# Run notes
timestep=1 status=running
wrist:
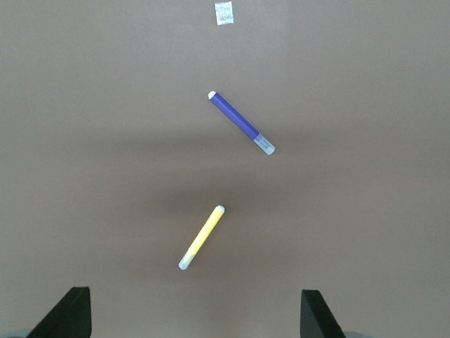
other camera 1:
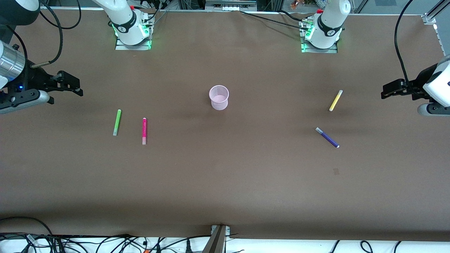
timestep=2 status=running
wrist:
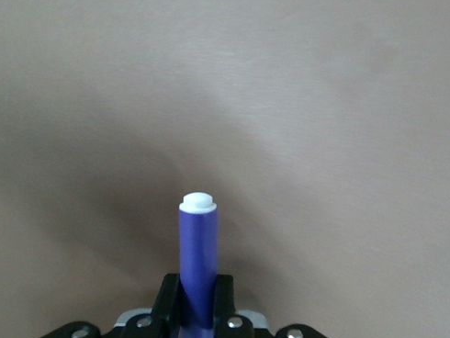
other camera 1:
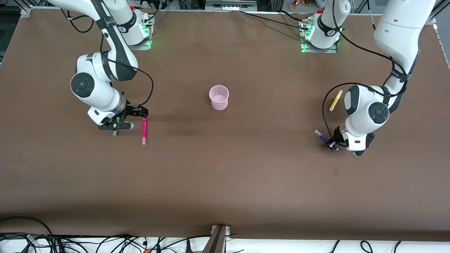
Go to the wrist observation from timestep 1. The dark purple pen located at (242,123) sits 54 centimeters from the camera.
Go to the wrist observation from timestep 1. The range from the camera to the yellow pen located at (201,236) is 59 centimeters.
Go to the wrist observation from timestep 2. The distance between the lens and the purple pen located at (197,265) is 14 centimeters.
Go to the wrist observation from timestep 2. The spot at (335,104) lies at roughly 15 centimeters from the camera.
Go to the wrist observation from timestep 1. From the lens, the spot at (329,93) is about 53 centimeters away.
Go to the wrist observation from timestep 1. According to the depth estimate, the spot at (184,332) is 67 centimeters from the camera.
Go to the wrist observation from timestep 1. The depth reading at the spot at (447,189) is 58 centimeters.
